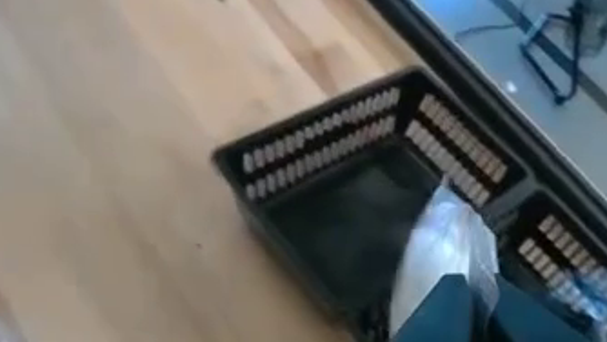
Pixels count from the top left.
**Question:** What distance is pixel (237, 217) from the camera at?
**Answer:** 359 millimetres

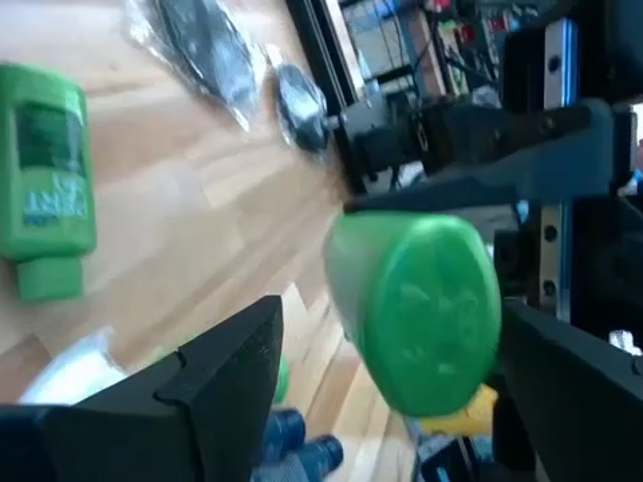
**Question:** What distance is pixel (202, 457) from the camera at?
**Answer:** 63 millimetres

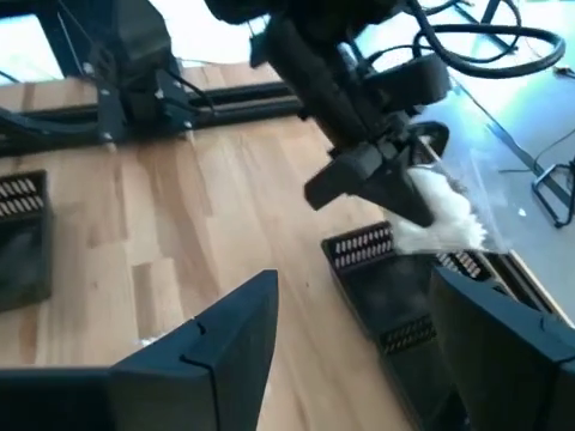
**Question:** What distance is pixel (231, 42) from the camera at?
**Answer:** 773 millimetres

